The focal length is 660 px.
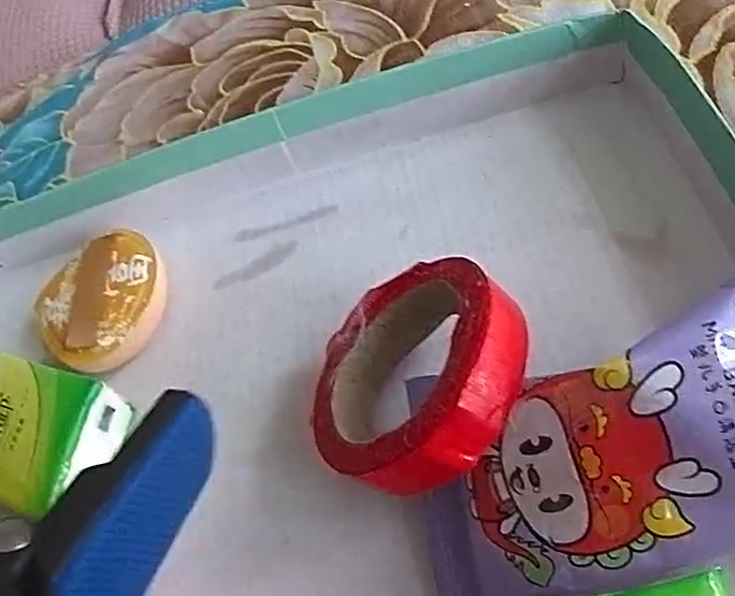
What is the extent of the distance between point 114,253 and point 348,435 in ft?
0.360

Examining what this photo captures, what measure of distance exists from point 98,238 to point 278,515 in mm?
115

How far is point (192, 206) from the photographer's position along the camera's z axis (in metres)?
0.232

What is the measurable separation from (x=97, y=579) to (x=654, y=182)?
0.593 feet

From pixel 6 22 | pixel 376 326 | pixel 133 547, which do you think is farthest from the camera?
pixel 6 22

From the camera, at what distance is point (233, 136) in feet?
0.703

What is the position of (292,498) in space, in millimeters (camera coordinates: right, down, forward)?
(-21, 55, 174)

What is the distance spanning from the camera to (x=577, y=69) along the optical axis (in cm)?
20.5

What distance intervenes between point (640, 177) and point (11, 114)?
325 mm

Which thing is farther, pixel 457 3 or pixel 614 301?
pixel 457 3

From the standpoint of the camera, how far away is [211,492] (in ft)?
0.595

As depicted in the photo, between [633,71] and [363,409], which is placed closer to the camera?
[363,409]

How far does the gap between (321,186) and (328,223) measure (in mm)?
16

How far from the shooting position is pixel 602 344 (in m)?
0.168

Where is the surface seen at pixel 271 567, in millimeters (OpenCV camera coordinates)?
(-27, 72, 166)

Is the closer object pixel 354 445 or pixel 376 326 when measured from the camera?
pixel 354 445

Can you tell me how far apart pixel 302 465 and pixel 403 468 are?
4.7cm

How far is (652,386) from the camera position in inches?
4.95

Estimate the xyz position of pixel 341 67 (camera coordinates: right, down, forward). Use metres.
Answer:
(-0.012, -0.094, 0.260)

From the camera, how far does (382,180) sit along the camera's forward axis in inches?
8.56

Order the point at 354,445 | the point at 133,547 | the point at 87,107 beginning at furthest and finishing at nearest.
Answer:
the point at 87,107
the point at 354,445
the point at 133,547

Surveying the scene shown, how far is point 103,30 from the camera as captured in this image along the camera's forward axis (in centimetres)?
42.5

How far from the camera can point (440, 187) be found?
8.26 inches
